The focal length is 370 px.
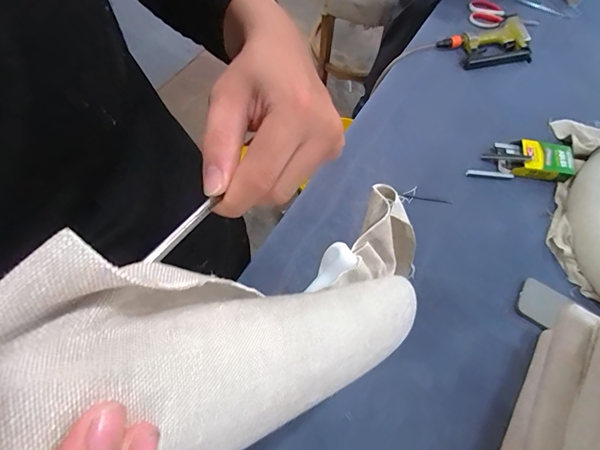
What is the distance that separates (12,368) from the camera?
122 mm

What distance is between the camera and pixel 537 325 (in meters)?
0.648

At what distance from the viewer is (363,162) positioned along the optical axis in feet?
2.628

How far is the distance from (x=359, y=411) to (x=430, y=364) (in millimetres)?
142

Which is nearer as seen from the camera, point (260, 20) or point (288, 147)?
point (288, 147)

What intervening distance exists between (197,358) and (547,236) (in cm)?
79.2

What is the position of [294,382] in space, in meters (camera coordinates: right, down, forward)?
(-0.002, 0.080, 0.192)

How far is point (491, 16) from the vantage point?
97.1cm

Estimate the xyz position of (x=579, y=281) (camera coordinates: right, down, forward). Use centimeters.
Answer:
(54.2, 11.0, 68.6)

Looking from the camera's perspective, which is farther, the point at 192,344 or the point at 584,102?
the point at 584,102

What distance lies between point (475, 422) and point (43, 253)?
67.0 centimetres

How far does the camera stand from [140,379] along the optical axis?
0.137 meters

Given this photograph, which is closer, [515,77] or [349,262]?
[349,262]

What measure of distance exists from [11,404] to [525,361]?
730 millimetres

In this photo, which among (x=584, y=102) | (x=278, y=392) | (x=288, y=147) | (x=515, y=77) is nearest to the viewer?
(x=278, y=392)

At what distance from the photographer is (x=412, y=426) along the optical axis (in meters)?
0.591

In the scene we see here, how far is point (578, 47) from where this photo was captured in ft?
3.311

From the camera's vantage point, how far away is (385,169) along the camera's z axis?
79.5 centimetres

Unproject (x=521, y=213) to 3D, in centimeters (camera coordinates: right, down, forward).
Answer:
(46.2, -2.4, 74.6)

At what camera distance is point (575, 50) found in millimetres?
1016

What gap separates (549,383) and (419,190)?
40.9cm

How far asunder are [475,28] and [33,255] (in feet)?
3.813

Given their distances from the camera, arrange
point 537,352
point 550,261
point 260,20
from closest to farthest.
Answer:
point 260,20 < point 537,352 < point 550,261
